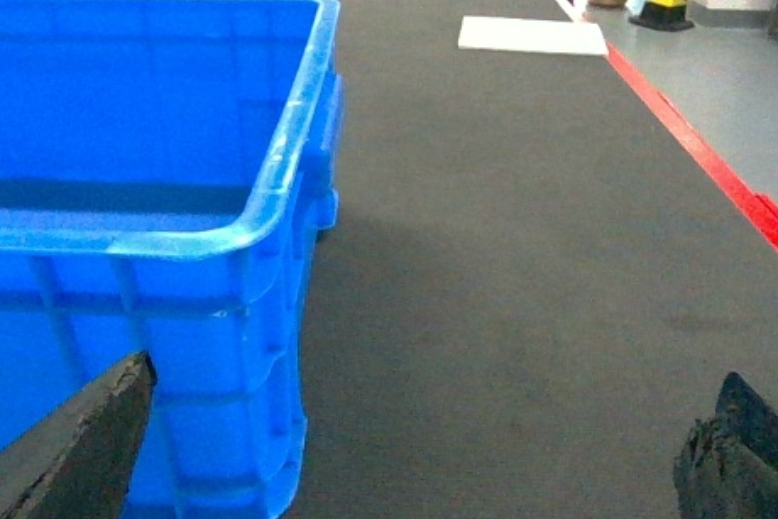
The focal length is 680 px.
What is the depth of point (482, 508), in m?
0.33
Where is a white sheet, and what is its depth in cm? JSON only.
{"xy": [531, 34], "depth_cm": 103.6}
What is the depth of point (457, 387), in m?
0.40
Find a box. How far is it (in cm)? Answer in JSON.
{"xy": [22, 313], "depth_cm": 23.9}
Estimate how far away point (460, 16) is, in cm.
113.5
